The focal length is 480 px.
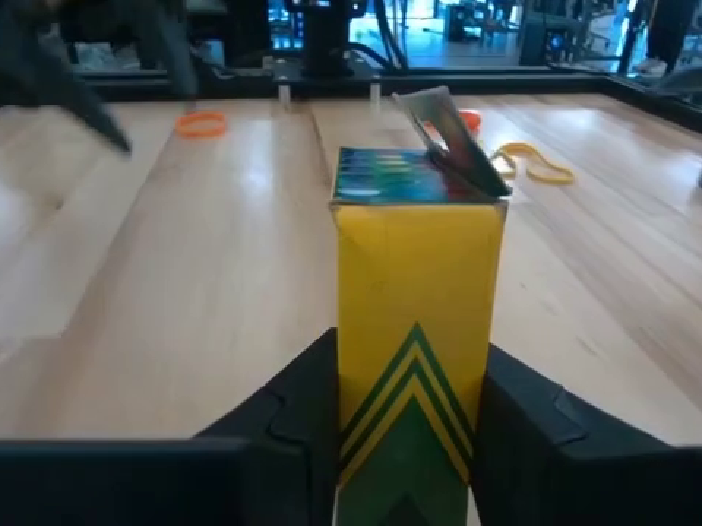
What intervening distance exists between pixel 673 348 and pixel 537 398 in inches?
6.75

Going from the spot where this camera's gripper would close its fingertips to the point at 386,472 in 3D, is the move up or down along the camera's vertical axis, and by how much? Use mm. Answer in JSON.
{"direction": "down", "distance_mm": 19}

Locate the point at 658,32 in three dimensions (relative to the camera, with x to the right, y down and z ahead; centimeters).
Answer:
(249.7, -186.7, 375.5)

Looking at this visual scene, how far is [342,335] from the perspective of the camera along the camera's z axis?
0.260ft

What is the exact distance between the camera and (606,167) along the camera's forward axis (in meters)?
0.387

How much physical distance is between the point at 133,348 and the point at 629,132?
492mm

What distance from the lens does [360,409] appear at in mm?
82

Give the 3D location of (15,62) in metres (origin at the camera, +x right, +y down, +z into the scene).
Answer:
(-0.135, -0.081, 0.191)

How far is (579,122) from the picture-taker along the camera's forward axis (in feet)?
1.635

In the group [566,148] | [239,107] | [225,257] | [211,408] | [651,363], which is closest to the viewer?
[211,408]

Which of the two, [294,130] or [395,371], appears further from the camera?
[294,130]

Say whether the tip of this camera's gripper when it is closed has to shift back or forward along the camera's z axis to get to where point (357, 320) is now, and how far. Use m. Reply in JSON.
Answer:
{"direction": "back", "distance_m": 0.030}

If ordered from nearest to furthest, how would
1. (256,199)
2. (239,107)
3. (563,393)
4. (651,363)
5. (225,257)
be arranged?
(563,393)
(651,363)
(225,257)
(256,199)
(239,107)

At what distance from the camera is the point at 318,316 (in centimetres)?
21.6

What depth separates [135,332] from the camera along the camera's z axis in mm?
207

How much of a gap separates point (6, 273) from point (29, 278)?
14 mm

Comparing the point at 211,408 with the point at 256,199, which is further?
the point at 256,199

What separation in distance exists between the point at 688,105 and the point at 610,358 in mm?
451

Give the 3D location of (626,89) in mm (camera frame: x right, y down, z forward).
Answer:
(341, -214, 575)

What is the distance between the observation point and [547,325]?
21.2cm

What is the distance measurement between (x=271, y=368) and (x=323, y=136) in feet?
0.985

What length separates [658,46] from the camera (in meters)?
3.785

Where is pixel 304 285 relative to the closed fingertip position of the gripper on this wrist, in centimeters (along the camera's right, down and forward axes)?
(-3.6, -0.8, 13.0)

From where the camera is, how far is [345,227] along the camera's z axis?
0.075 meters

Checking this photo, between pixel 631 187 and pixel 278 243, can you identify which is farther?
pixel 631 187

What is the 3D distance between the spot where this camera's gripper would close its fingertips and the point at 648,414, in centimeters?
11.6

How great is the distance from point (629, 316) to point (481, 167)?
0.587ft
